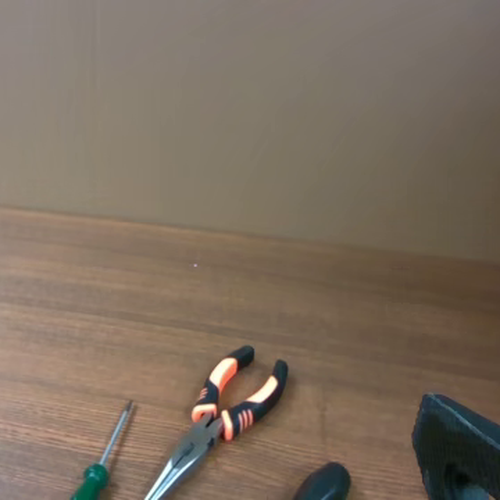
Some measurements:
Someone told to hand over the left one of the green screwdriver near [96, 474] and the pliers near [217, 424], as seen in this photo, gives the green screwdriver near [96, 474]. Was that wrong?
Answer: No.
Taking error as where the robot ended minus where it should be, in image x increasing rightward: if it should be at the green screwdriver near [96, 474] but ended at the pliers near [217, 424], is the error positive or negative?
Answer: Positive.
